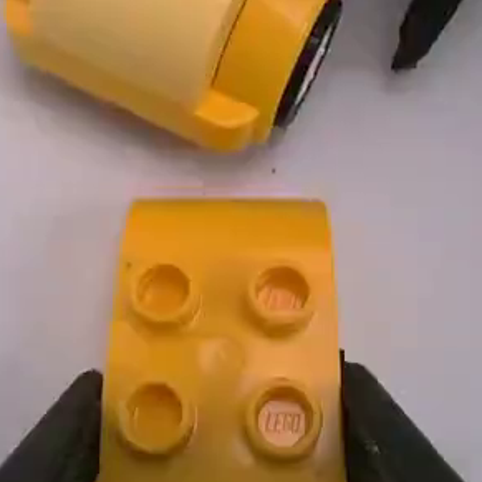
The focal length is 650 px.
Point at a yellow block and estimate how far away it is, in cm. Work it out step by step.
Pixel: (222, 464)
Edge pixels: (105, 380), (338, 380)
Span in pixels = 338 - 105 = 233 px
Actual span: about 3.1 cm
Distance = focal length * actual span / span in pixels = 650 * 3.1 / 233 = 8.6 cm
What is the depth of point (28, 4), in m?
0.109
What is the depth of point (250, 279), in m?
0.090
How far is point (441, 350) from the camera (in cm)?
11.5
